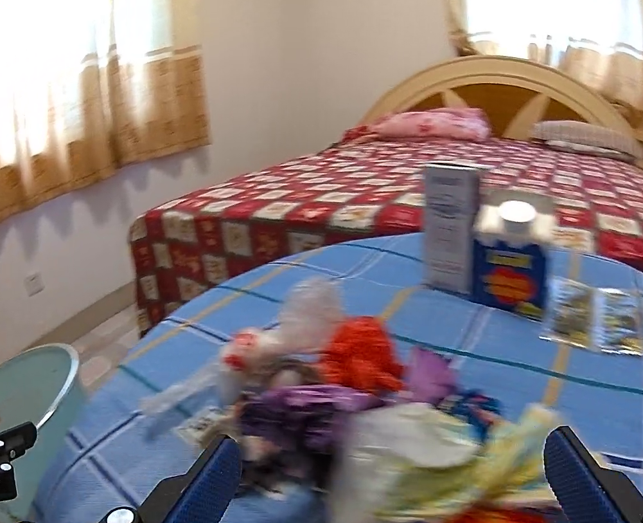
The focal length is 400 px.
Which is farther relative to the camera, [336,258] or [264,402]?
[336,258]

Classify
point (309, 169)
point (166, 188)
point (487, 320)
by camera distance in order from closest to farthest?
1. point (487, 320)
2. point (309, 169)
3. point (166, 188)

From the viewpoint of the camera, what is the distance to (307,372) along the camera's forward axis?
23.3cm

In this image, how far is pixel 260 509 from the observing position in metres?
0.179

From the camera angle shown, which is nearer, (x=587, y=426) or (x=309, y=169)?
(x=587, y=426)

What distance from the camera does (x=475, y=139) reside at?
6.423 feet

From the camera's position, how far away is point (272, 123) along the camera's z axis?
276.0 centimetres

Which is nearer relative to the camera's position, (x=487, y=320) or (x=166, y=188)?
(x=487, y=320)

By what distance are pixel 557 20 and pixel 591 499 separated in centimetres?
274.6

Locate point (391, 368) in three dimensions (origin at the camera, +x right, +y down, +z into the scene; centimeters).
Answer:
(4.5, 6.9, 24.9)

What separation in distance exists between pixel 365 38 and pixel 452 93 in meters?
0.760

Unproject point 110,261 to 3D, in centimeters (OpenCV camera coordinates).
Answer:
(-110.8, -4.1, 187.5)

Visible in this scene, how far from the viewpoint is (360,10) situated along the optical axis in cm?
246.4

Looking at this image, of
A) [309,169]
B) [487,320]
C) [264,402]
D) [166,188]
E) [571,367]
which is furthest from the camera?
[166,188]

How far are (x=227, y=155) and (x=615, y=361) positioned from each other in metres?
2.507

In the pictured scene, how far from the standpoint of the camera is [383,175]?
111.9 centimetres

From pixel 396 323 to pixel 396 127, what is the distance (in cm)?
199.5

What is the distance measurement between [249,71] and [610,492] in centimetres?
283.1

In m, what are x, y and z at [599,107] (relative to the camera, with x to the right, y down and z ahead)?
(1.591, -1.015, 1.834)

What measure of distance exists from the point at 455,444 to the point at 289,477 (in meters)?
0.101

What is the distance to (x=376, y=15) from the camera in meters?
2.423

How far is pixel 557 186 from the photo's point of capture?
0.891 meters

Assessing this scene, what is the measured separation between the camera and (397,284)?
41.0 cm
